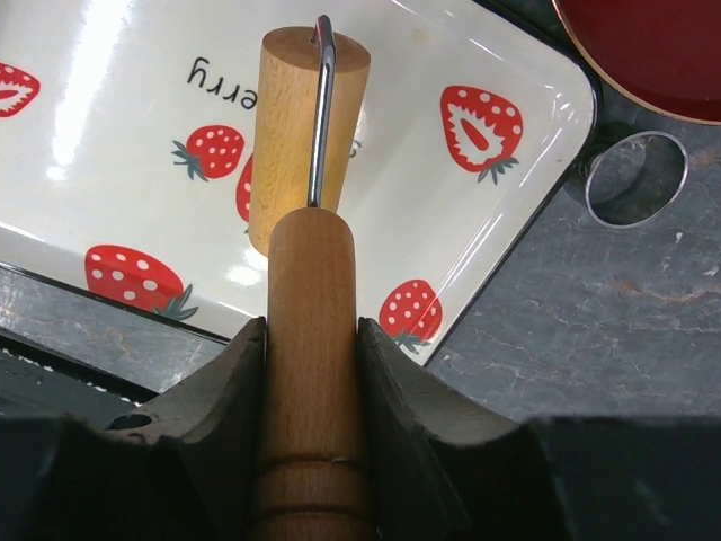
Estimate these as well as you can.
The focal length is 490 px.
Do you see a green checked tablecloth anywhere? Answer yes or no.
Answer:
no
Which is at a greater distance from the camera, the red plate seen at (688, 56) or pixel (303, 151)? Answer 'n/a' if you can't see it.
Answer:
red plate seen at (688, 56)
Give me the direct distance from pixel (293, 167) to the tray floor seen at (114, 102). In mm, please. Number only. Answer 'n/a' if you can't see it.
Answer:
154
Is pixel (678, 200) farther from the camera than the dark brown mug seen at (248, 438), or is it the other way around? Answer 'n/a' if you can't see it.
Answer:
n/a
